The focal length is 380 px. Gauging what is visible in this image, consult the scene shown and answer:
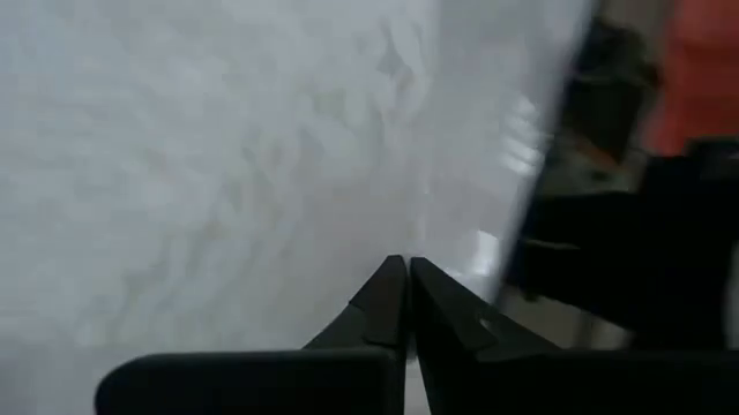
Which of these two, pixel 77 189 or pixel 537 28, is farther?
pixel 537 28

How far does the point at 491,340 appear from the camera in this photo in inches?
2.38

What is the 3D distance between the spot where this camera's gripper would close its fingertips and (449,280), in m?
0.023

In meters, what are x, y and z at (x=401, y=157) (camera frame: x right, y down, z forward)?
(0.022, -0.041, 0.283)

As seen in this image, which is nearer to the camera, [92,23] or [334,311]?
[92,23]

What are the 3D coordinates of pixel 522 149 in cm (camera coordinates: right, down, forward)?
(13.6, -5.7, 33.8)

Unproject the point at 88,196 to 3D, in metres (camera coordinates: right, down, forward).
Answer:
(-0.151, -0.008, 0.197)

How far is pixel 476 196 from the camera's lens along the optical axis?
1.051ft

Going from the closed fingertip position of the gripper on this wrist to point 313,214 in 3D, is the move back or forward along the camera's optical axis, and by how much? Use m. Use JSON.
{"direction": "forward", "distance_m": 0.147}

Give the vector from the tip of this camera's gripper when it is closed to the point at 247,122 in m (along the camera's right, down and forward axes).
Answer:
(-0.087, -0.074, 0.120)

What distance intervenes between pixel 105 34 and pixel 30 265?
125 mm

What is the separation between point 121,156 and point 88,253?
2.18 inches

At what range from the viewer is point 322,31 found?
0.803ft

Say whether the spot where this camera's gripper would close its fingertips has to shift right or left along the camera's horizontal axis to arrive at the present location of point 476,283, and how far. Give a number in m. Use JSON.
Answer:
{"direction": "right", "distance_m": 0.082}

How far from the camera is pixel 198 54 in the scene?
212mm

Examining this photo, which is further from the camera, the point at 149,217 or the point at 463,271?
the point at 463,271

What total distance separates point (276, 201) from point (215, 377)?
21.6 centimetres

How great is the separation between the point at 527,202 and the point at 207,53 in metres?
0.288

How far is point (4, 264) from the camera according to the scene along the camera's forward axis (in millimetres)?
184

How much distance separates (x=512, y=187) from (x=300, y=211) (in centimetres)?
19.6

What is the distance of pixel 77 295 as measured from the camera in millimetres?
199

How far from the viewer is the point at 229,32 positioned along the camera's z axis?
219 mm

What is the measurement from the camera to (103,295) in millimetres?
205

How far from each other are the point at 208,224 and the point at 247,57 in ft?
0.342

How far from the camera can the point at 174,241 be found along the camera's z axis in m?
0.219
